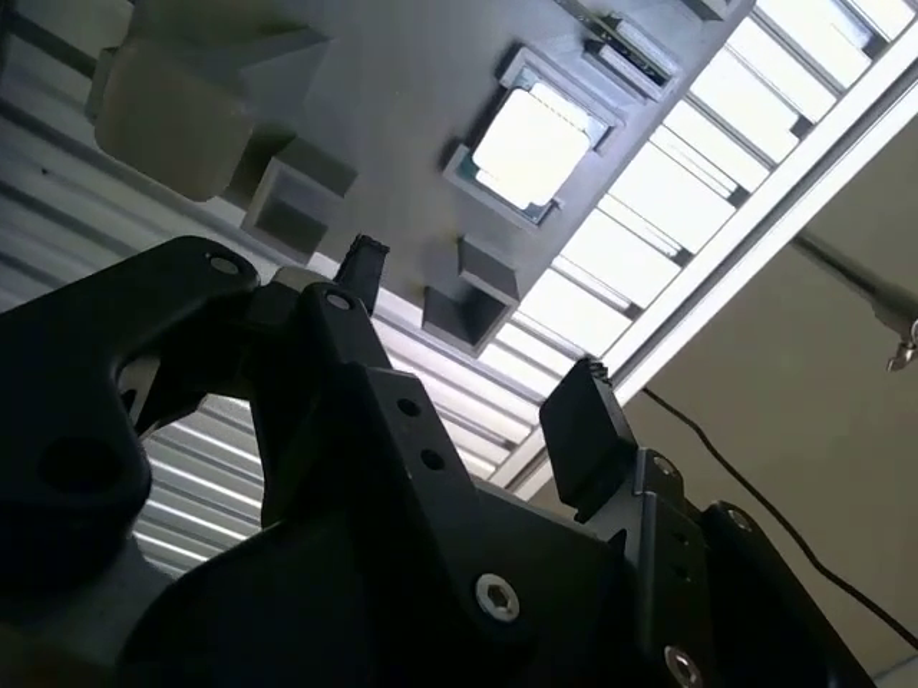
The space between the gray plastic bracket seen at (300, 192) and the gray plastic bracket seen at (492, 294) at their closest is 5.7 centimeters.
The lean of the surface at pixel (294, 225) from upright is 2 degrees.
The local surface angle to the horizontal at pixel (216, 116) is 12 degrees.
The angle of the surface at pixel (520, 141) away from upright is 86 degrees.
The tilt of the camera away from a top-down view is 34 degrees.
